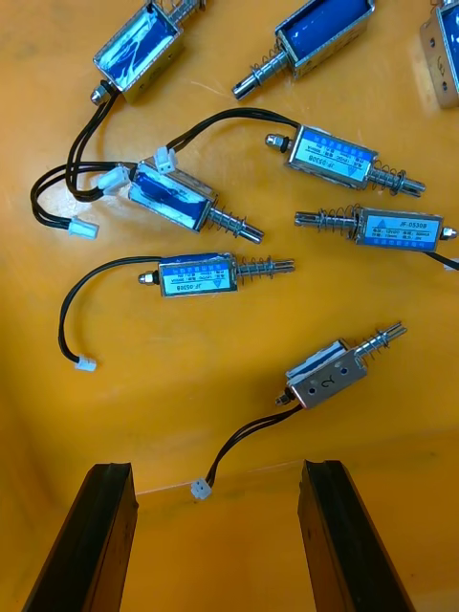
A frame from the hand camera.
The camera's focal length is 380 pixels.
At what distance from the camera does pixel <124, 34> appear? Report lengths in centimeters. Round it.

13

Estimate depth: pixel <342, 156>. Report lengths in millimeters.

132

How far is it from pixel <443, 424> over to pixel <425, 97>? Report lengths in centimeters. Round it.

14

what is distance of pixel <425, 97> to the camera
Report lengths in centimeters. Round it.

14

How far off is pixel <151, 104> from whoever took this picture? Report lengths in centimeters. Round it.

15

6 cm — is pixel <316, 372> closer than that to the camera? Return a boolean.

false

